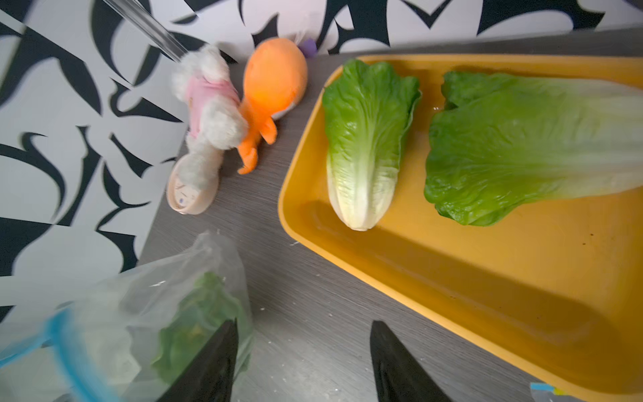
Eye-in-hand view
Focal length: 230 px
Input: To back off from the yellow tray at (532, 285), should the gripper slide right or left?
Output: Left
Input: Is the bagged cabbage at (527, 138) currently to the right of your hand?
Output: Yes
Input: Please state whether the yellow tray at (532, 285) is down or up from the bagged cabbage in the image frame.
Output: Down
